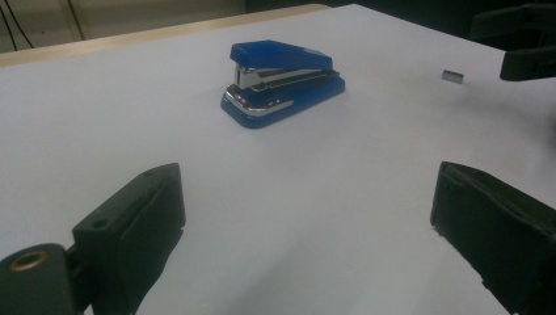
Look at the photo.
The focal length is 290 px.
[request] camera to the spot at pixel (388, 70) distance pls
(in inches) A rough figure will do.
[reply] 15
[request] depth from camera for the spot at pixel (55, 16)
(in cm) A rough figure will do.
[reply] 113
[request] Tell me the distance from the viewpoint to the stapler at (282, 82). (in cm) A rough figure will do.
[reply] 26
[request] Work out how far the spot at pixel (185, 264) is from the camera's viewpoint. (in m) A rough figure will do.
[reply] 0.16
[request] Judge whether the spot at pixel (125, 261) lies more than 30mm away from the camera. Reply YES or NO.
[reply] YES
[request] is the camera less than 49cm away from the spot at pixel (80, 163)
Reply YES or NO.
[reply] YES
